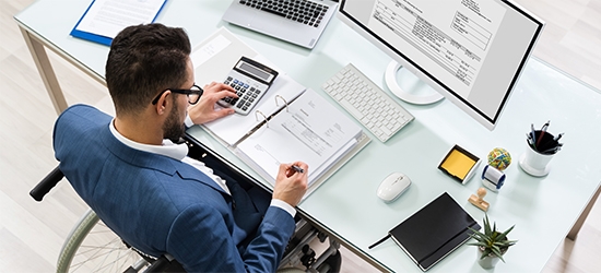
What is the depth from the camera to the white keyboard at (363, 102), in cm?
197.4
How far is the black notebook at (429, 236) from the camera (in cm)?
173.5
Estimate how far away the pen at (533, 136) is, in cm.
178.4
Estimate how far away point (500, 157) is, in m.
1.80
